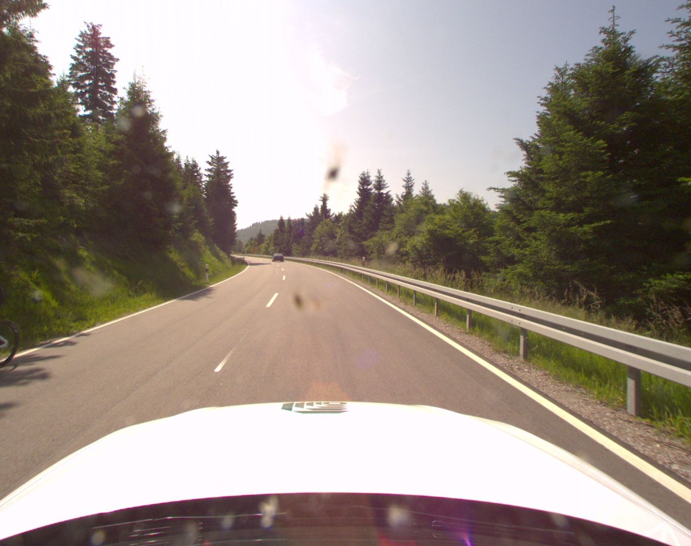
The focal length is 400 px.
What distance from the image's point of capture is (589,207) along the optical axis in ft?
42.6

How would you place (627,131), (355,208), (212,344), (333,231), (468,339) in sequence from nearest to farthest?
(212,344)
(468,339)
(627,131)
(355,208)
(333,231)

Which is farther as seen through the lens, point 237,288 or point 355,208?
point 355,208

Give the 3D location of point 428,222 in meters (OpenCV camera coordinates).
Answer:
(6.55, -4.13, 33.29)

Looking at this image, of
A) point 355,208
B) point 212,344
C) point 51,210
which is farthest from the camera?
point 355,208

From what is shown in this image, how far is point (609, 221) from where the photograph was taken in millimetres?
11087

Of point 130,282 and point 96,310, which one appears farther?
point 130,282

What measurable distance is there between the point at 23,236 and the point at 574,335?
45.6 ft

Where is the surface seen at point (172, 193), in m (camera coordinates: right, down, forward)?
(-10.00, -4.48, 21.74)

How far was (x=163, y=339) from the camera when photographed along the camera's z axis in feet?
23.5

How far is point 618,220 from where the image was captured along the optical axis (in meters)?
12.5

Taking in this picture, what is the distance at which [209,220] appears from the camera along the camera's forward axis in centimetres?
4834

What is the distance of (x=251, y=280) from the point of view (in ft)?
75.3

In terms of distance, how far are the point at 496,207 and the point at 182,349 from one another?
14.9 meters

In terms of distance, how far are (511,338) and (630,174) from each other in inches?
350

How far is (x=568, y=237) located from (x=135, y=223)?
63.7 feet

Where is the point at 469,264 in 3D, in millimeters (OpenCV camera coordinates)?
(8439, -609, 28858)

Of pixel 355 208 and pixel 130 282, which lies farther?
pixel 355 208

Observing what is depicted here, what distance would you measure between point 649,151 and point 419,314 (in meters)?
7.95

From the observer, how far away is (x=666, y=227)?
11.4 m

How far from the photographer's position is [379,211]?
50.2 m

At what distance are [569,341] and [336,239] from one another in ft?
208

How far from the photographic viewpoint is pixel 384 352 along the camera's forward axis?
6269 millimetres
